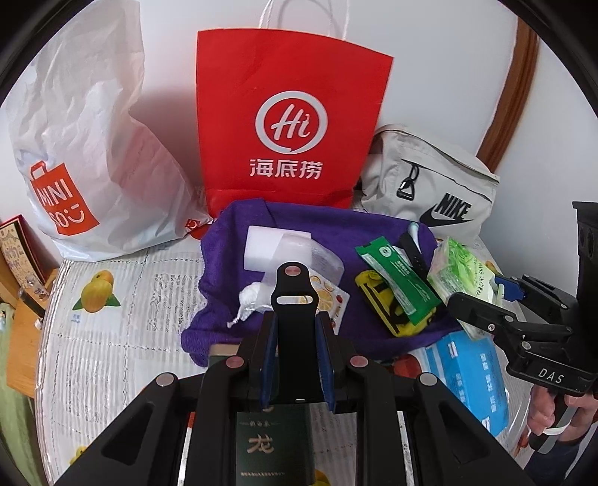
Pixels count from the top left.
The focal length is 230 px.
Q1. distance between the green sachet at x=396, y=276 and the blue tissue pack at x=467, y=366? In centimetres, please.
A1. Approx. 14.6 cm.

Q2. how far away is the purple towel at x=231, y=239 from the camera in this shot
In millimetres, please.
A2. Approx. 281 mm.

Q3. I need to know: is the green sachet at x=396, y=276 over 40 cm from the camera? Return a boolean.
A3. False

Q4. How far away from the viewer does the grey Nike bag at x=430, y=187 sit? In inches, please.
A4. Approx. 13.1 in.

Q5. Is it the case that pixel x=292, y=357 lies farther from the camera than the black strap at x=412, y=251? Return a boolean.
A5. False

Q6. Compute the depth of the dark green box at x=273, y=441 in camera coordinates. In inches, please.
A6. Approx. 4.9 in.

